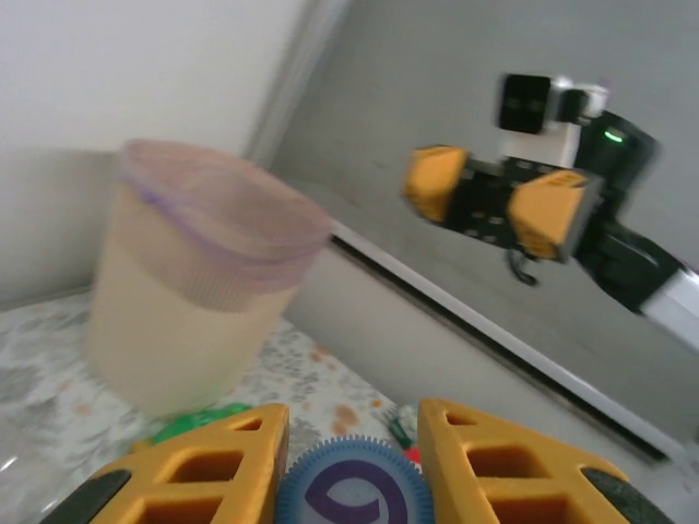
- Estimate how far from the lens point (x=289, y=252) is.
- I'd say 49 centimeters.
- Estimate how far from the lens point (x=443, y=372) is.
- I'd say 93 centimeters.
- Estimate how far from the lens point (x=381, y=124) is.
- I'd say 88 centimeters.
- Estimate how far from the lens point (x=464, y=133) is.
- I'd say 81 centimeters.
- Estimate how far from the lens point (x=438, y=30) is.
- I'd say 80 centimeters.
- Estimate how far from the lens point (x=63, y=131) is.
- I'd say 58 centimeters.
